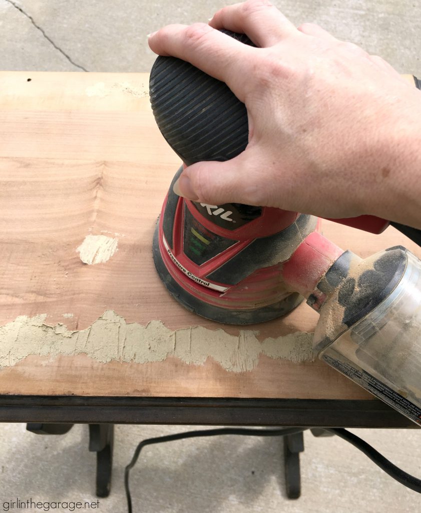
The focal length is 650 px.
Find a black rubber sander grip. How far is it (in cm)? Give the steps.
Location: (197, 110)
Endpoints: (159, 56), (230, 157)
Span in pixels = √((230 - 159)² + (157 - 56)²) = 123 px
True span ≈ 7.6 cm
Distance from the camera = focal length · true span / span in pixels = 650 · 7.6 / 123 = 40.2 cm
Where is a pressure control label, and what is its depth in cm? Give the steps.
Location: (191, 274)
Endpoints: (162, 241), (225, 291)
Span in pixels = √((225 - 162)² + (291 - 241)²) = 80 px
True span ≈ 6.4 cm
Distance from the camera = focal length · true span / span in pixels = 650 · 6.4 / 80 = 52.0 cm
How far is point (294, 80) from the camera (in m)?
0.39
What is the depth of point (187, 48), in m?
0.40
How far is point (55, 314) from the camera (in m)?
0.54
